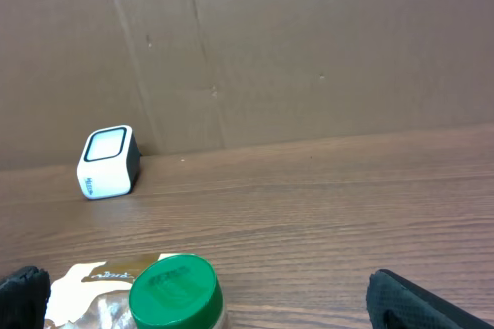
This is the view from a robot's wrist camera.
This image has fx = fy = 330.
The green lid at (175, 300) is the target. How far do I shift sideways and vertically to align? Go 1.1 inches left and 4.1 inches down.
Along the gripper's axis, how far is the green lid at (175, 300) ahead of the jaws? It's 3.6 inches.
